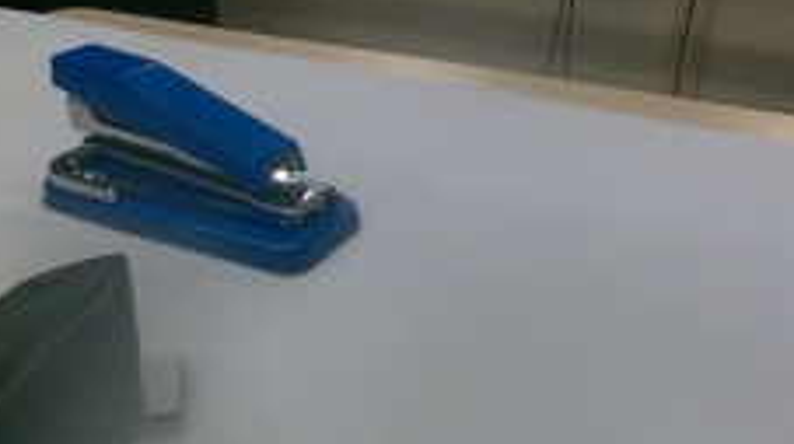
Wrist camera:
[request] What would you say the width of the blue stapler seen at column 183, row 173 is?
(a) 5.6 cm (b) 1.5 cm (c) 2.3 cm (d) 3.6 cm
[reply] (a) 5.6 cm
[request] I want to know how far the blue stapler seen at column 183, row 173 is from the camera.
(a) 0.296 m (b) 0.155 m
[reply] (a) 0.296 m
